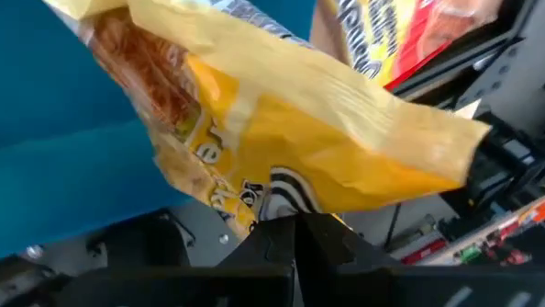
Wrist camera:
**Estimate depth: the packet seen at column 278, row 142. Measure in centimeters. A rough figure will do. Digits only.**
8

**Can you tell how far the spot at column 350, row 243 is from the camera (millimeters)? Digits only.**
68

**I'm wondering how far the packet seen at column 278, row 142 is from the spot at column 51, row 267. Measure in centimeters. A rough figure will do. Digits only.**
24

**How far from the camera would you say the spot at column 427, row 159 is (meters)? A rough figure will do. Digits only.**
0.07

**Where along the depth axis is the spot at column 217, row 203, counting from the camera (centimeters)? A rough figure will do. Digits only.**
12

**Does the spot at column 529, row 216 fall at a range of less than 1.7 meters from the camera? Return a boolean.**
false

